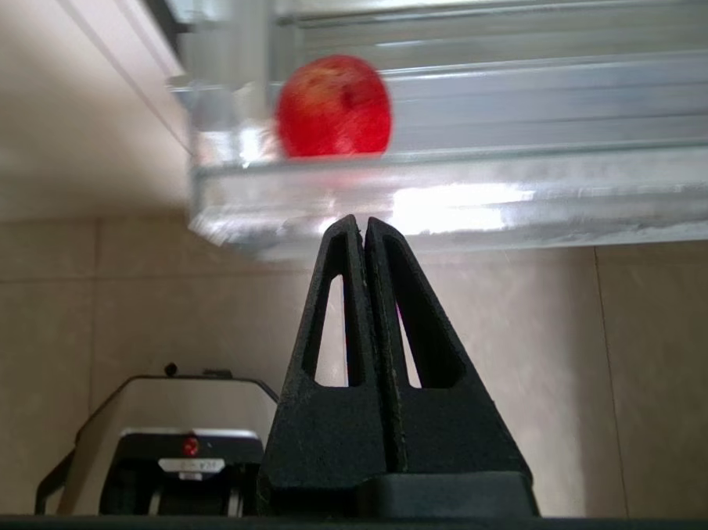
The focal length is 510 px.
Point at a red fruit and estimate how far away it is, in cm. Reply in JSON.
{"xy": [332, 106], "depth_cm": 30.3}
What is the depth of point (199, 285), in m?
1.231
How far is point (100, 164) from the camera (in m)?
0.885
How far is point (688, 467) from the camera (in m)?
1.094
